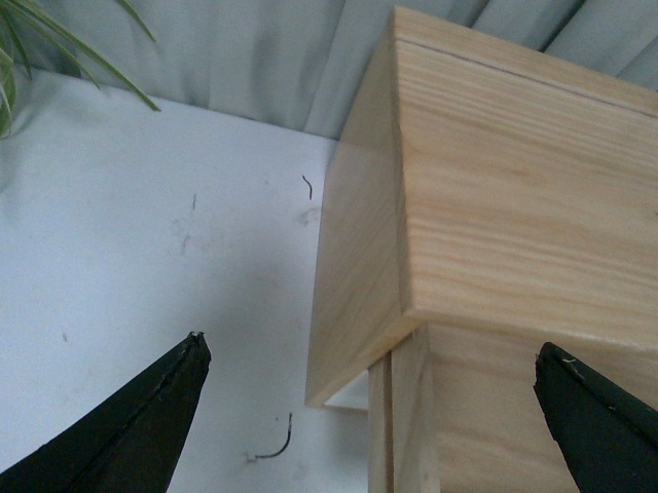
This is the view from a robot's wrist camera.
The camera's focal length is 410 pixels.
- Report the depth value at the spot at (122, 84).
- 46.9 centimeters
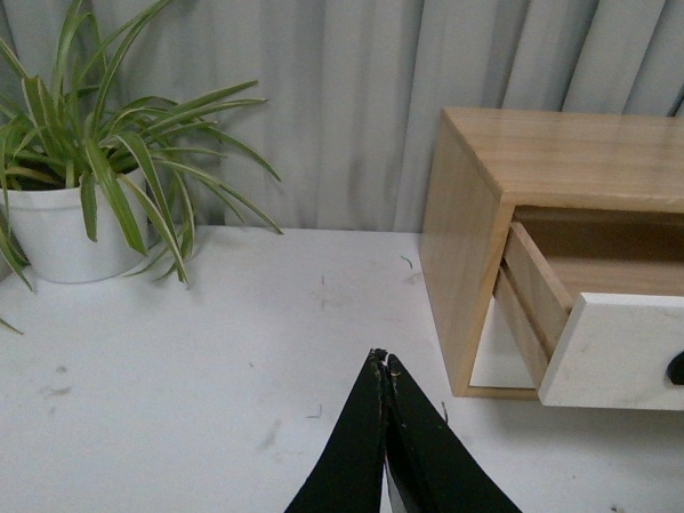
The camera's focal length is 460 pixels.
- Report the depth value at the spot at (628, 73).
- 55.1 centimeters
